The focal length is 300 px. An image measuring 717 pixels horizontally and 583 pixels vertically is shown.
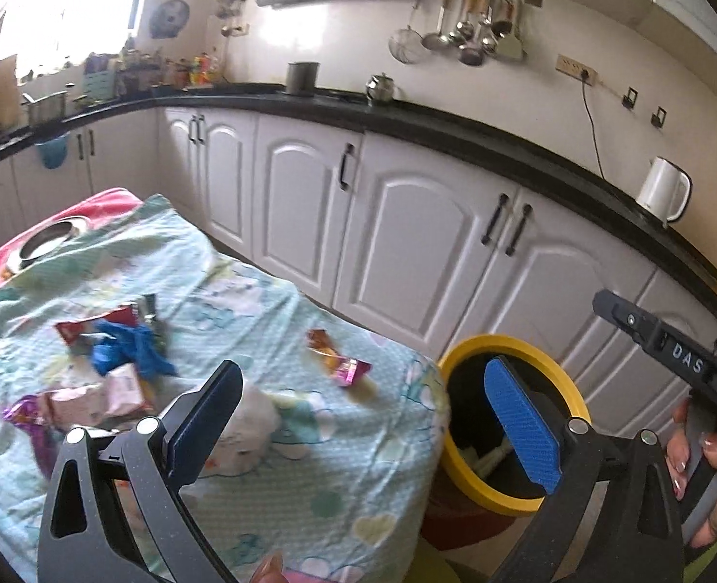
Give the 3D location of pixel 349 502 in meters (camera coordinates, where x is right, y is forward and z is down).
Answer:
(-0.007, 0.178, 0.154)

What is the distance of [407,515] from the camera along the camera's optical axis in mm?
178

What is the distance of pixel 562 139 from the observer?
0.81 metres

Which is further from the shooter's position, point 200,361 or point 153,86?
point 153,86

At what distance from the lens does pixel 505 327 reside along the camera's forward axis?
710mm

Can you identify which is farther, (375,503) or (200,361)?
(200,361)

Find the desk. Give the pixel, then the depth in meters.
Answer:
(273, 498), 0.171 meters

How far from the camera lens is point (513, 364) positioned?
0.42m

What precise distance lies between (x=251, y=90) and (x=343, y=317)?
3.376 ft

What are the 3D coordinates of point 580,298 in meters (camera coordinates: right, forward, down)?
(0.524, 0.559, 0.020)

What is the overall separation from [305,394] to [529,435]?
8.21 inches

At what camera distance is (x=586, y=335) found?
23.09 inches

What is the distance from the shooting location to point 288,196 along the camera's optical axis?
0.89 m

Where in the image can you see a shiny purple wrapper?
[24,413]

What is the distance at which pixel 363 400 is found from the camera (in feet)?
0.84

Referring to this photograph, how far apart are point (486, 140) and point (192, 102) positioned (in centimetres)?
110.5

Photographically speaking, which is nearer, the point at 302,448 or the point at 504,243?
the point at 302,448

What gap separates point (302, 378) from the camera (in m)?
0.26

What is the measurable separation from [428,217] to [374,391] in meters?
0.53

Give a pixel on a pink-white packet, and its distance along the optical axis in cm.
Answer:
[114,394], 16.7 cm
